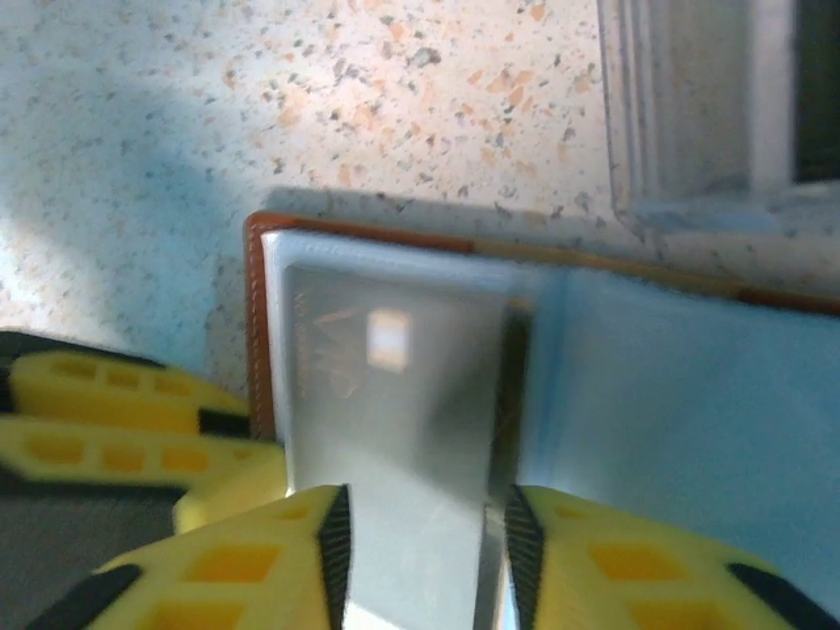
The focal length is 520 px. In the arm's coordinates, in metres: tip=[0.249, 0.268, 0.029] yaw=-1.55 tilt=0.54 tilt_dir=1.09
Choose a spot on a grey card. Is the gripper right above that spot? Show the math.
Grey card: pixel (393, 395)
Going straight down, the gripper lands at: (458, 478)
Error right in the picture ≈ -0.016 m
Error up in the picture ≈ 0.015 m
Picture right, in the arm's axes = (cos(yaw), sin(yaw)) = (cos(-1.55), sin(-1.55)) = (0.021, -1.000)
Picture up, in the arm's axes = (-sin(yaw), cos(yaw)) = (1.000, 0.021)
Move = error right × picture right + error up × picture up = -0.016 × (0.021, -1.000) + 0.015 × (1.000, 0.021) = (0.015, 0.016) m
Target = tip + move = (0.249, 0.268) + (0.015, 0.016) = (0.264, 0.284) m
Length of the move = √(0.015² + 0.016²) = 0.022 m
Lined up (within 0.02 m)? 0.022 ≥ 0.02, so no
